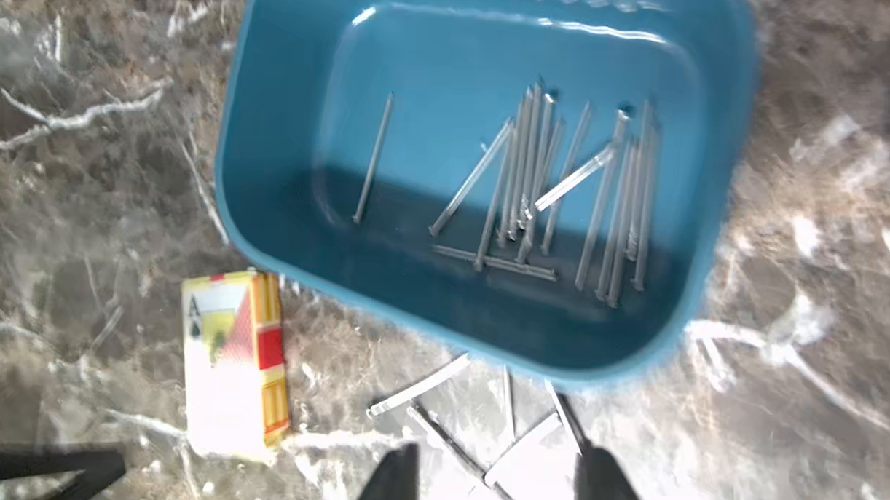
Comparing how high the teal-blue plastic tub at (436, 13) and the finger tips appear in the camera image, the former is higher.
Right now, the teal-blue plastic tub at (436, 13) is 242 mm from the gripper tips.
